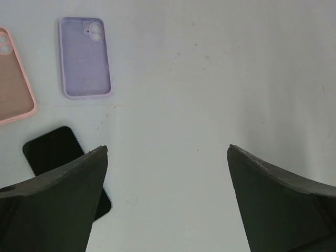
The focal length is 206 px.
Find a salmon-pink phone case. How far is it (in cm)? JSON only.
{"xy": [13, 84], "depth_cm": 30.8}
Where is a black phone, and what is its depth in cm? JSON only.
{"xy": [53, 154], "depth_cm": 30.1}
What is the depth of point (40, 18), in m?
0.35
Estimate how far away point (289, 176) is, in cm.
9.0
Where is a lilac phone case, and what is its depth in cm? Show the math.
Location: (85, 58)
Edges: (60, 58), (106, 54)
Apparent size = √((106 − 60)² + (58 − 54)²) = 46 px
Actual size ≈ 7.5 cm
Distance = focal length × actual size ÷ apparent size = 206 × 7.5 ÷ 46 = 33.6 cm
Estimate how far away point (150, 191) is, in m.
0.33
